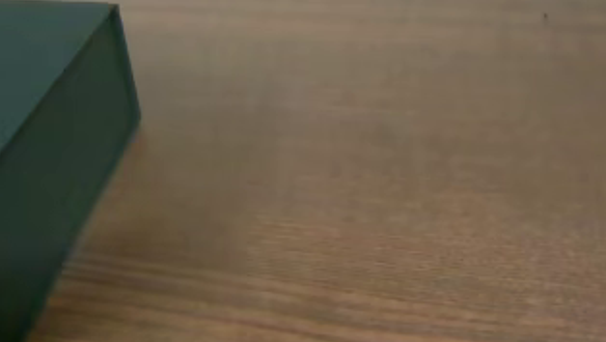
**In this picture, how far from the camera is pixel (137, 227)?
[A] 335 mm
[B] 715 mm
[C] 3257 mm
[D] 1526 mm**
A

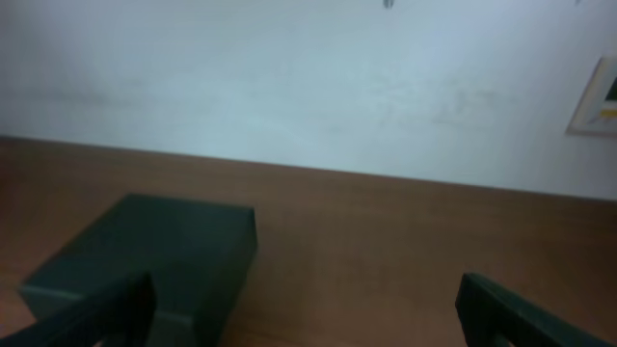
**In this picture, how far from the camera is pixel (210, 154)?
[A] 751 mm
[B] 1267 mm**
A

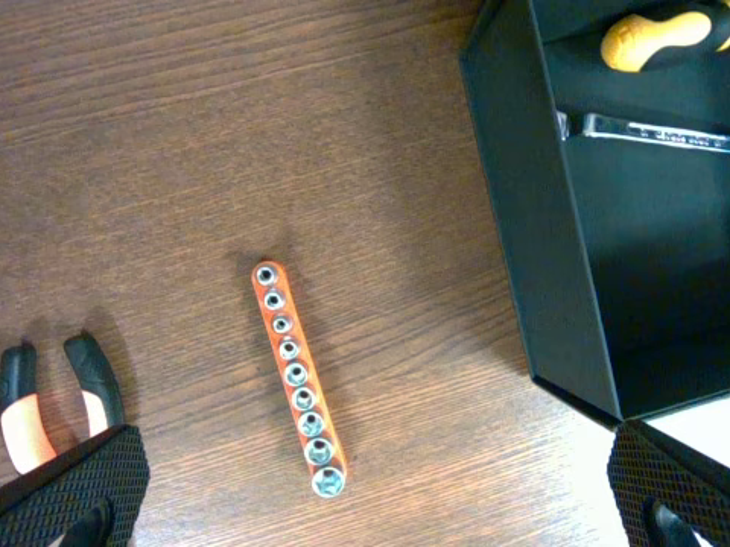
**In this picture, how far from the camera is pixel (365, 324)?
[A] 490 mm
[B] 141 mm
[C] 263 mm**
C

